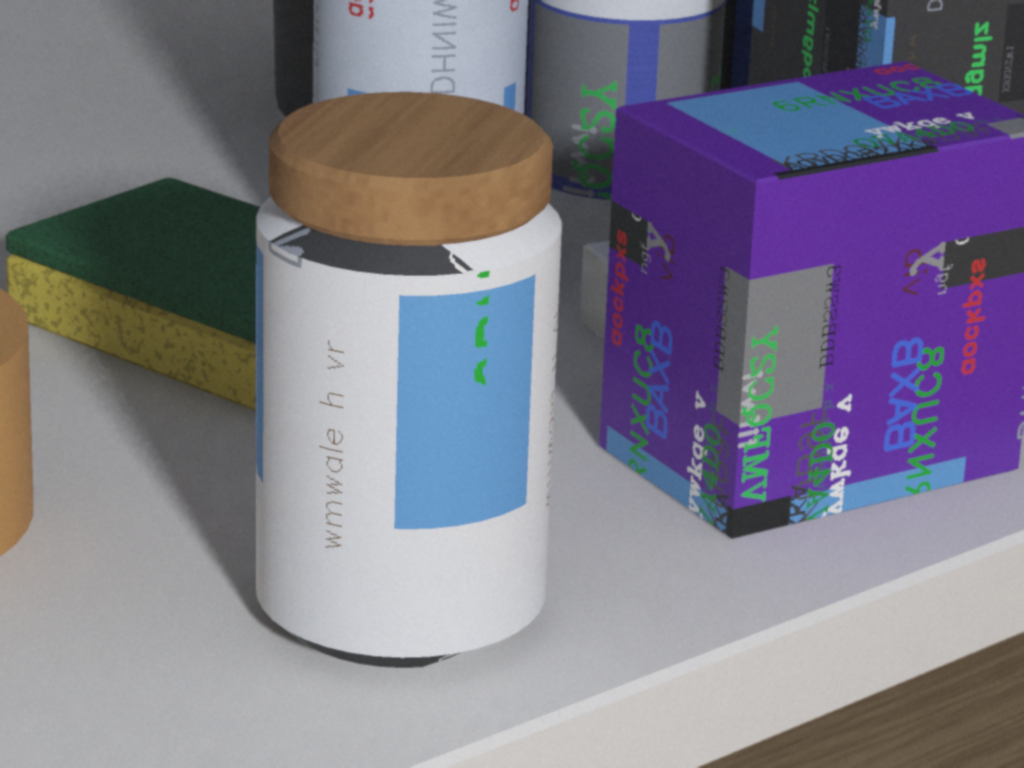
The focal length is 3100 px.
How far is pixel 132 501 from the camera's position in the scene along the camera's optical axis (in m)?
0.764

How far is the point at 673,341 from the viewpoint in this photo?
76.2 centimetres

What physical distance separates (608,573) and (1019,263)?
0.434 feet

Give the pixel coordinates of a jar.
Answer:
[405, 376]

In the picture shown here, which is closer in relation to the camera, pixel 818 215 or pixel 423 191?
pixel 423 191

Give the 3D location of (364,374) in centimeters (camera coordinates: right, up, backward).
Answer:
(-3.1, 0.2, -65.7)

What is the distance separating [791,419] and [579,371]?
11.0 cm

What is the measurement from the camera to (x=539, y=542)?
2.283 feet

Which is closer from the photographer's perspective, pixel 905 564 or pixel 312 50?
pixel 905 564

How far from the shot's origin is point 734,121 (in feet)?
2.485

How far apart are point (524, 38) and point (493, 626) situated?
0.779ft

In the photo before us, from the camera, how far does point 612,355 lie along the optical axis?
2.587 feet

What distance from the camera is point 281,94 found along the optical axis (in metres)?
1.040

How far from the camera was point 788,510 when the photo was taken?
762 millimetres

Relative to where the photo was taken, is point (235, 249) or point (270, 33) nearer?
point (235, 249)

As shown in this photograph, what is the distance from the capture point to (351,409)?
2.170 feet

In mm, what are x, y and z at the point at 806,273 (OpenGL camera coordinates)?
(70, 26, -737)

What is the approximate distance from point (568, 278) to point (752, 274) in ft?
0.618
